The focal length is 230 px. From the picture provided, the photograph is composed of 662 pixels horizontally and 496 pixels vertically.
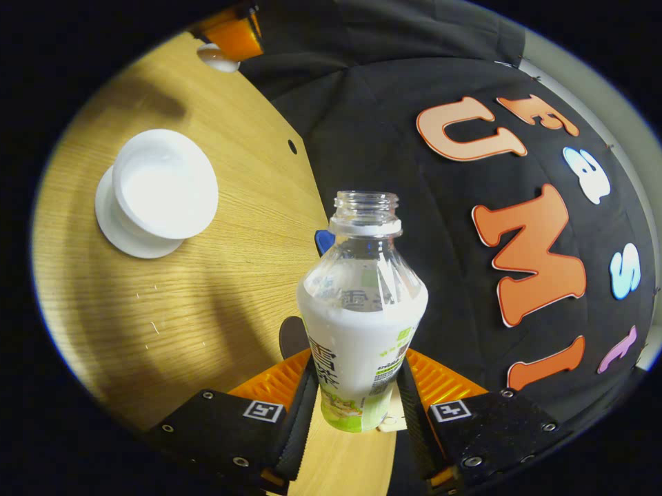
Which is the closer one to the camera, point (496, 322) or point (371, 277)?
point (371, 277)

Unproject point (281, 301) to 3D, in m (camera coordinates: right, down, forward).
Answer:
(-0.068, 0.080, 0.283)

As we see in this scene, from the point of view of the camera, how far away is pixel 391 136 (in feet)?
1.820

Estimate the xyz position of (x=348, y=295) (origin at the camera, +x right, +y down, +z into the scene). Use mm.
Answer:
(6, 19, 77)

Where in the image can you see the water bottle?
(361, 310)

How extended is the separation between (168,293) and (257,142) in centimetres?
36.9

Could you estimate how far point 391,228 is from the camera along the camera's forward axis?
0.082m

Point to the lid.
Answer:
(217, 58)

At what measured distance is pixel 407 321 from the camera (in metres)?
0.074

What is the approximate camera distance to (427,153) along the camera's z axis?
0.519 meters

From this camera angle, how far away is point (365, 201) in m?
0.082

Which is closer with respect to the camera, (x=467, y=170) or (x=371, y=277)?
(x=371, y=277)

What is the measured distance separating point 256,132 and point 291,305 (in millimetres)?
389

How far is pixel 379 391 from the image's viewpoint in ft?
0.312

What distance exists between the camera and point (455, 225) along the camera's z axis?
481mm

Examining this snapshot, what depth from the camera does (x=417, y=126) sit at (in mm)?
531

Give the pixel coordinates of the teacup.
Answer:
(164, 182)

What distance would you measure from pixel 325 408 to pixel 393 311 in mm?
120

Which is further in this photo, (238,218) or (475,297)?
(475,297)

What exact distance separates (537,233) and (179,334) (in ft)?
2.339
